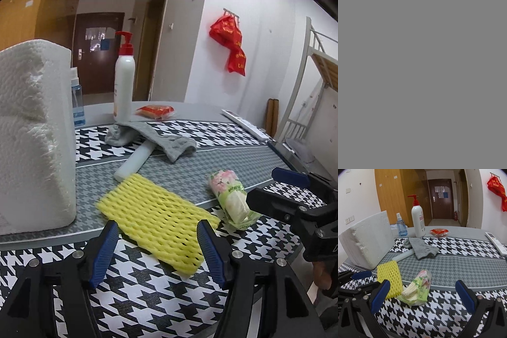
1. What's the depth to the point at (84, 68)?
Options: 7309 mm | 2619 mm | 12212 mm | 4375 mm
2619 mm
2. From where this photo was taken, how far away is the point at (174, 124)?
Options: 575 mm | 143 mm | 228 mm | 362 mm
362 mm
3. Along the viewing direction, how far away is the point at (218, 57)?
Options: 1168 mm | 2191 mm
1168 mm
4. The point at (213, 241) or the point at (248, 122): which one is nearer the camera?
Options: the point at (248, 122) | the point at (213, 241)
the point at (213, 241)
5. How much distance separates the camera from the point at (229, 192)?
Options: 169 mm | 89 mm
169 mm
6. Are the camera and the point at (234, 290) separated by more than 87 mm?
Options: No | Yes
No
